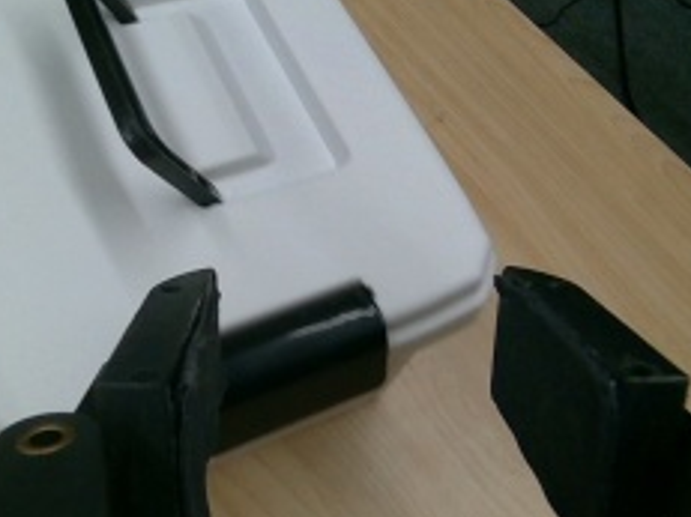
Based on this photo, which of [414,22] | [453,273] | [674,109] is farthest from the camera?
[674,109]

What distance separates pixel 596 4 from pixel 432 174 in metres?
1.53

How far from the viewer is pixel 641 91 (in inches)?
56.64

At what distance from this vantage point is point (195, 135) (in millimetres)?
237

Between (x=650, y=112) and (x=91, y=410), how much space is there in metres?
1.54

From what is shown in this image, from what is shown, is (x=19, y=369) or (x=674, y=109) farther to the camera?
(x=674, y=109)

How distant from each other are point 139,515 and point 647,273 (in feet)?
1.33

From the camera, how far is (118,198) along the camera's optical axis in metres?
0.22

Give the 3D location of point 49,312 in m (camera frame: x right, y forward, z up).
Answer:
(-0.093, 0.197, -0.017)

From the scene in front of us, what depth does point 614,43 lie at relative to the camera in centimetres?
149.9

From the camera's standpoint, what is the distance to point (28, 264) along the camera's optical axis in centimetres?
20.3

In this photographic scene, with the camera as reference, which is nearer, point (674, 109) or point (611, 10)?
point (674, 109)

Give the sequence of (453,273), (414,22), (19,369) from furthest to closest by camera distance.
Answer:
(414,22)
(453,273)
(19,369)

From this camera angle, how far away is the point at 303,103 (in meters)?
0.26

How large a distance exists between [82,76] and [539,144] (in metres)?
0.31

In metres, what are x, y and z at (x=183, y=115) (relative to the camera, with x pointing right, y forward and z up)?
(-0.061, 0.241, 0.054)

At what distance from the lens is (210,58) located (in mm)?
257

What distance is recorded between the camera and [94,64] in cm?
19.3

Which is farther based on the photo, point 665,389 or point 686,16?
point 686,16

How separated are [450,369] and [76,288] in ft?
0.73

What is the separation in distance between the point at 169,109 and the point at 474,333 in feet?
0.71

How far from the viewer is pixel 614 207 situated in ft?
1.43

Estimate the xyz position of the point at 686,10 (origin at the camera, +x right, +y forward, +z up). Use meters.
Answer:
(0.801, 1.591, 0.585)
